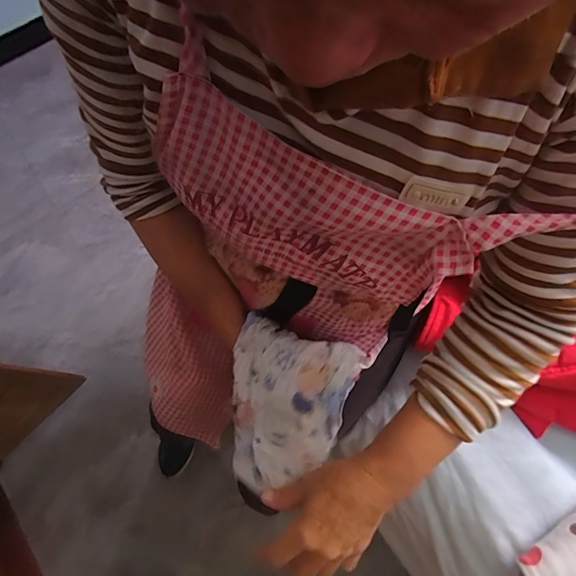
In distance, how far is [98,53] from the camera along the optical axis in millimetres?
262

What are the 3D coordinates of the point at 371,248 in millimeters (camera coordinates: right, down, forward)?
(66, -31, 285)

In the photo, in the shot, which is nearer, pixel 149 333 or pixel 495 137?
pixel 495 137

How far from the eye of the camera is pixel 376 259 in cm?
29.0

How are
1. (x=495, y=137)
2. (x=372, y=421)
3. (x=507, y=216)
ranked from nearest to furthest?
(x=495, y=137), (x=507, y=216), (x=372, y=421)

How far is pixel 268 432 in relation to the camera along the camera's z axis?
416 mm

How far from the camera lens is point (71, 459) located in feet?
3.276

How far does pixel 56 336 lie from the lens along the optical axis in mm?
1126

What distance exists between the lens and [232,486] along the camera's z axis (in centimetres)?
98.4

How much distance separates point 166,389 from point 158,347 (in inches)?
2.64

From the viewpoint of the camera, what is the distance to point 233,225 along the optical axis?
0.297 metres

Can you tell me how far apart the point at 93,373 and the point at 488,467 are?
3.389 ft

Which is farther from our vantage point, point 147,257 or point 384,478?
point 147,257

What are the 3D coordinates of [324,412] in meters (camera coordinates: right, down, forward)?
(0.041, 0.140, 0.408)

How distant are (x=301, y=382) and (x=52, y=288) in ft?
3.558

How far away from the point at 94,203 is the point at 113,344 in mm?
523

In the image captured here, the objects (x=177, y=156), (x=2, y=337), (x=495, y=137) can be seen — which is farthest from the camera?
(x=2, y=337)

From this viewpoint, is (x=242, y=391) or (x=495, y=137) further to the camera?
(x=242, y=391)

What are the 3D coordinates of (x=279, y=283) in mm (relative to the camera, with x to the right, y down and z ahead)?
(-9, -4, 387)

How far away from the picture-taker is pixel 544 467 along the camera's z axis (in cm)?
46.2

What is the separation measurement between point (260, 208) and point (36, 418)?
970mm

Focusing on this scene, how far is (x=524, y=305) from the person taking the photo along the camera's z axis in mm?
300

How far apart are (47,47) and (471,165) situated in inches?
82.54
